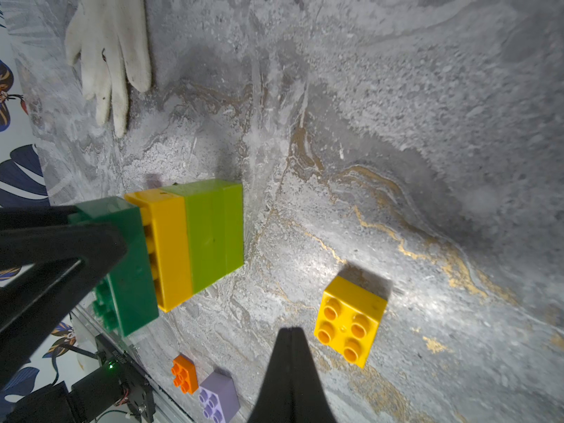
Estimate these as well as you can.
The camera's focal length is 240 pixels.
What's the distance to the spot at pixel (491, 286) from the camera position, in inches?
4.1 in
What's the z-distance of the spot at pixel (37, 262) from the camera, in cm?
10.4 cm
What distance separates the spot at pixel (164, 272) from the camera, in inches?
5.7 in
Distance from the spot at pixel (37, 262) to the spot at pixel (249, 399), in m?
0.212 m
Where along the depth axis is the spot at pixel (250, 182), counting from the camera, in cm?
17.6 cm
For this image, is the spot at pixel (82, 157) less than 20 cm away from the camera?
No
